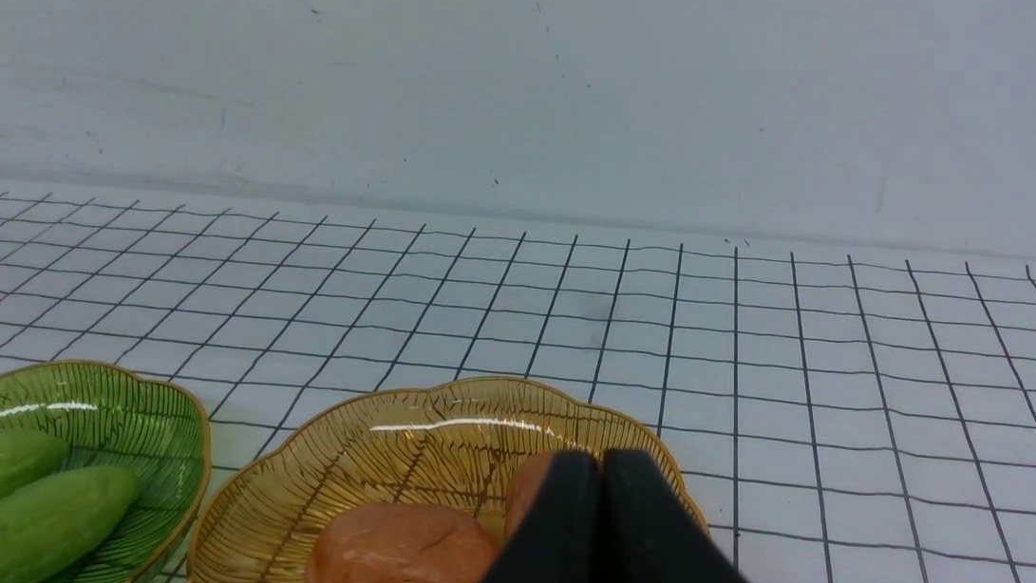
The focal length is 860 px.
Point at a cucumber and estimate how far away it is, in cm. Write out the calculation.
Position in the image: (11, 544)
Opposite edges: (14, 493), (56, 572)
Span in the image = √((56 − 14)² + (572 − 493)²) = 89 px
Physical span ≈ 4.5 cm
Depth = focal length × physical span ÷ span in the image = 860 × 4.5 ÷ 89 = 43.5 cm
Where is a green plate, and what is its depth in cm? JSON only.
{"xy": [130, 421], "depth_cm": 52.8}
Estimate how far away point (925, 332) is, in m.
0.645
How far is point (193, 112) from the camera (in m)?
0.797
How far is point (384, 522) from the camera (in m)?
0.389
